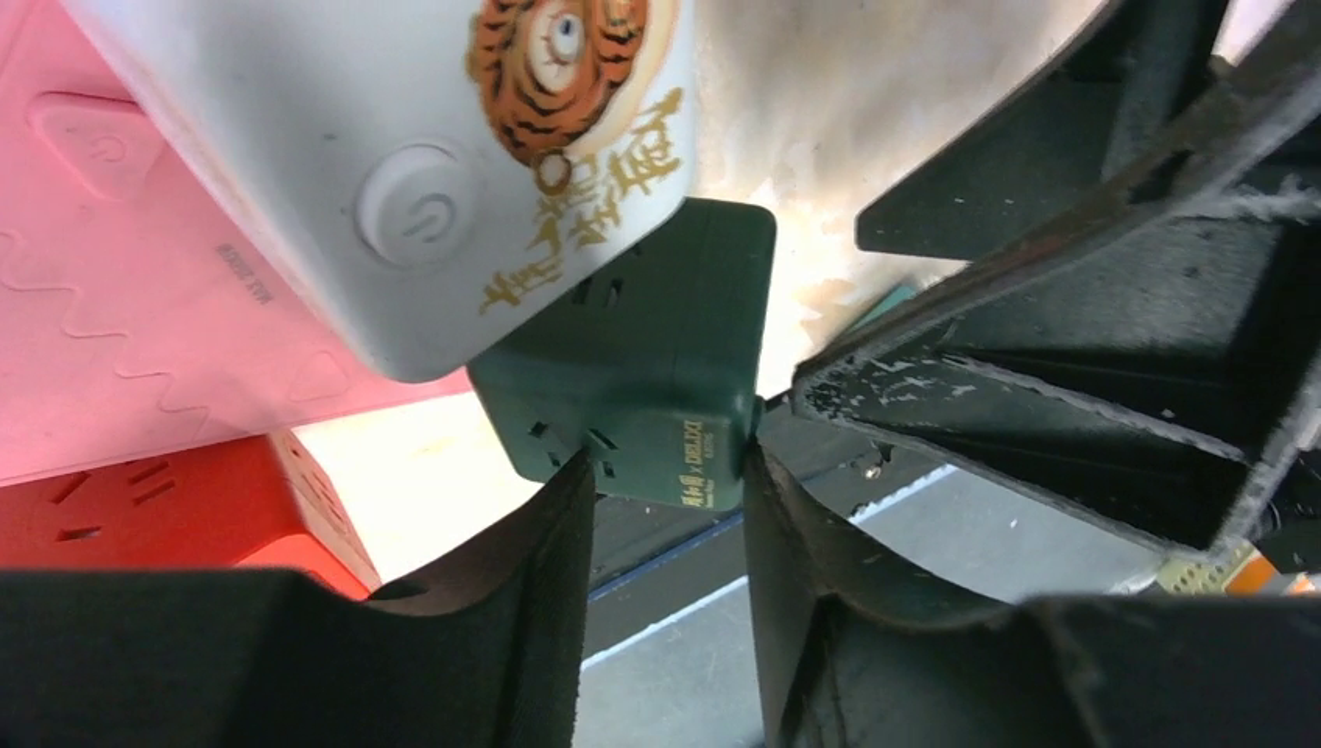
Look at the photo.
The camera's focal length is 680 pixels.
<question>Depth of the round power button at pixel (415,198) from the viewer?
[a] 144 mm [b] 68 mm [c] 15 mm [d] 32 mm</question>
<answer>b</answer>
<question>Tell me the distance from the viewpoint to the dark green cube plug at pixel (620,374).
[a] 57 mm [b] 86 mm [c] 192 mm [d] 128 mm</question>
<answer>d</answer>
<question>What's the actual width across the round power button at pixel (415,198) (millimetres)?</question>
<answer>12 mm</answer>
